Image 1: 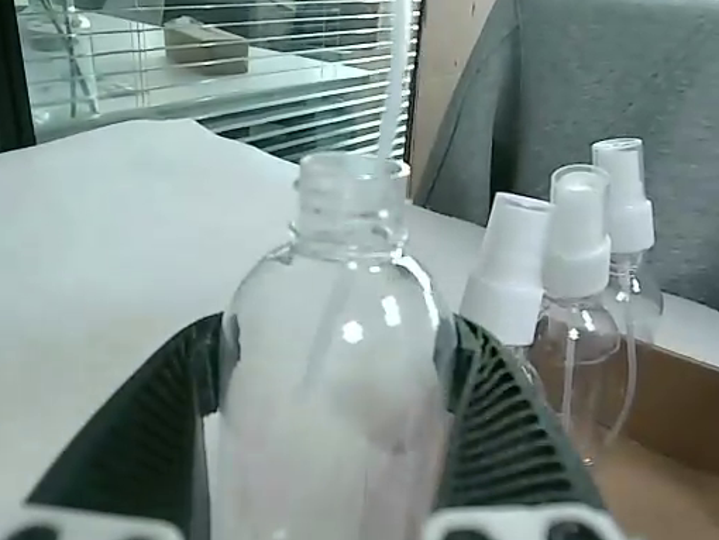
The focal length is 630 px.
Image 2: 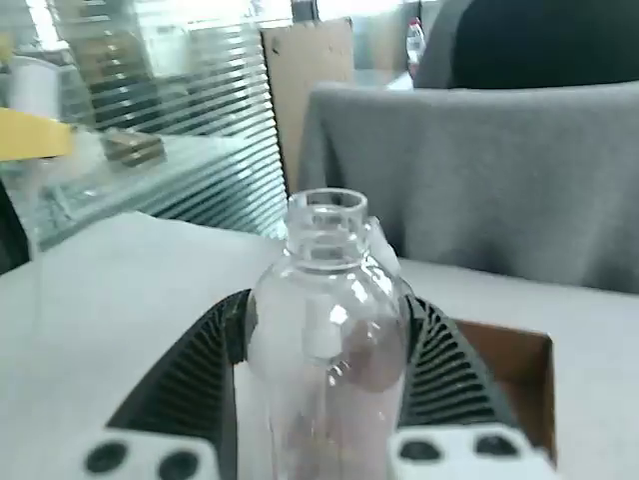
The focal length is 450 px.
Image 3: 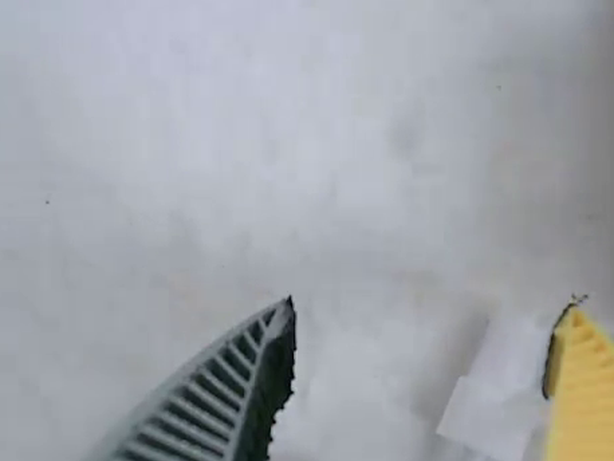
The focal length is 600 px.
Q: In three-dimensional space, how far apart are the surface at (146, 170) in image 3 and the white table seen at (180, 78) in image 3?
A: Best guess: 1.4 inches.
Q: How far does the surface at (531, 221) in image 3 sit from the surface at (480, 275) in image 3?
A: About 0.9 inches.
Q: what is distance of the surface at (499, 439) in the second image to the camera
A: Around 3.0 inches.
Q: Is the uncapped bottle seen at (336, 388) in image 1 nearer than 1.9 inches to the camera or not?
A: No.
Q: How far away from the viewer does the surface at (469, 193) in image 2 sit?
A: Depth: 21.0 inches.
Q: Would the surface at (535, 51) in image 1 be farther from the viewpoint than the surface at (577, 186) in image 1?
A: Yes.
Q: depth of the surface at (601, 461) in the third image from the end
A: Estimated at 12.0 inches.
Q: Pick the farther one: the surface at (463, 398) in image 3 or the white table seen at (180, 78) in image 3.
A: The more distant is the white table seen at (180, 78) in image 3.
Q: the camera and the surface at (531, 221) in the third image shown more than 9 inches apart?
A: No.
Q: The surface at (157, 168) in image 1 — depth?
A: Its depth is about 24.1 inches.
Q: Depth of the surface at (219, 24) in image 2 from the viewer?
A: That's 48.4 inches.
